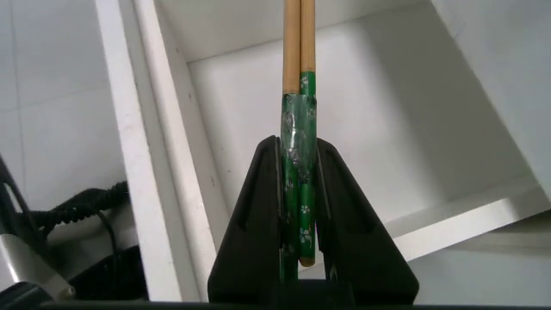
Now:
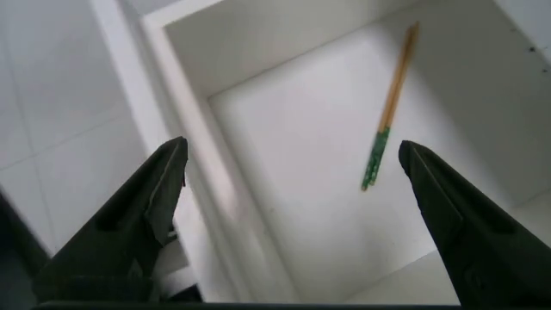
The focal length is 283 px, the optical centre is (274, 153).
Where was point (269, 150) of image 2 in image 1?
[237, 118]
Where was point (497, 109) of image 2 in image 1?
[449, 113]
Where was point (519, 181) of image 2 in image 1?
[456, 178]
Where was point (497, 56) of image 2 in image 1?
[457, 66]
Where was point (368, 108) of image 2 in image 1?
[334, 95]
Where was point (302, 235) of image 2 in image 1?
hidden
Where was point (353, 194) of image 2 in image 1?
hidden
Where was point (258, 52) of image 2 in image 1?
[239, 26]
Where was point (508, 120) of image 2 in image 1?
[457, 123]
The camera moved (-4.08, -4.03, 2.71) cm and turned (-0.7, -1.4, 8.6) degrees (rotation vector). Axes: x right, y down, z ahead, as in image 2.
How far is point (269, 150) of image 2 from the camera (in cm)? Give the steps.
Same point in image 1: (237, 118)
Lens distortion: small
With the camera's turn undone = (237, 118) rotated by (0.7, 1.4, -8.6) degrees = (239, 120)
Disparity in x = 239 − 269 = -30 px
Pixels from centre = 239 − 274 = -35 px
Depth = (focal length × move right − pixels from centre × move ahead) / disparity = (283 × (-4.08) − (-35) × 2.71) / (-30) = (-1154.64 − (-94.85)) / (-30) = -1059.79 / (-30) = 35.3 cm
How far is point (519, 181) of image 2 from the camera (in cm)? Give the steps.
Same point in image 1: (456, 178)
Lens distortion: small
With the camera's turn undone = (456, 178) rotated by (0.7, 1.4, -8.6) degrees = (467, 146)
Disparity in x = 467 − 519 = -52 px
Pixels from centre = 467 − 274 = 193 px
Depth = (focal length × move right − pixels from centre × move ahead) / disparity = (283 × (-4.08) − 193 × 2.71) / (-52) = (-1154.64 − 523.03) / (-52) = -1677.67 / (-52) = 32.3 cm
